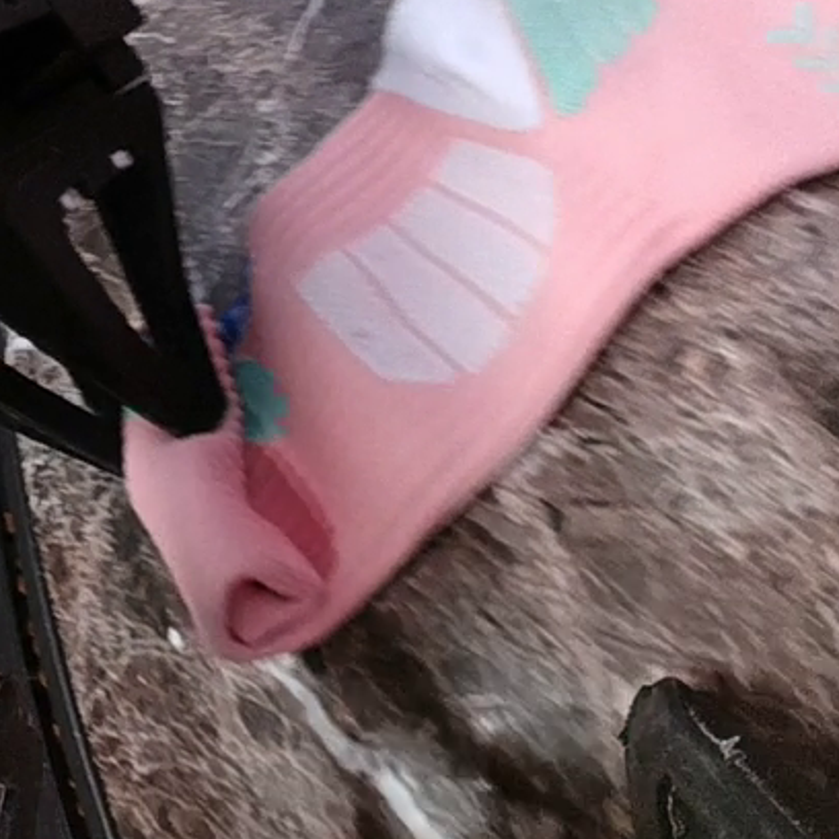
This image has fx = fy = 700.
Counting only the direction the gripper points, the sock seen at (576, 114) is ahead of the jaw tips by 0.077 meters.
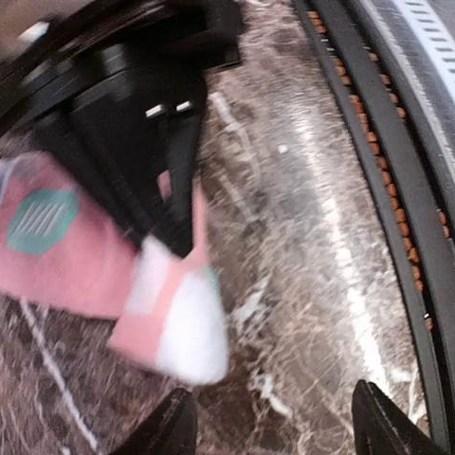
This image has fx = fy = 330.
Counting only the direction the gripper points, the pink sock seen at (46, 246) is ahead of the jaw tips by 0.068 meters.
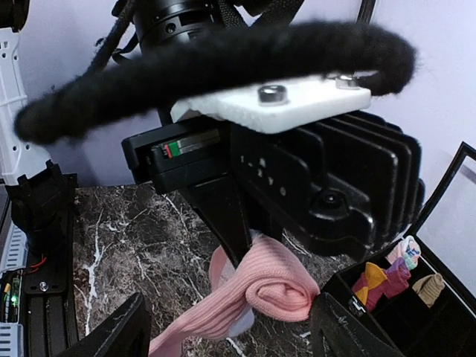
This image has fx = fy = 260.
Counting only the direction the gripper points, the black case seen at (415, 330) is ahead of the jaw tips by 0.094 meters.
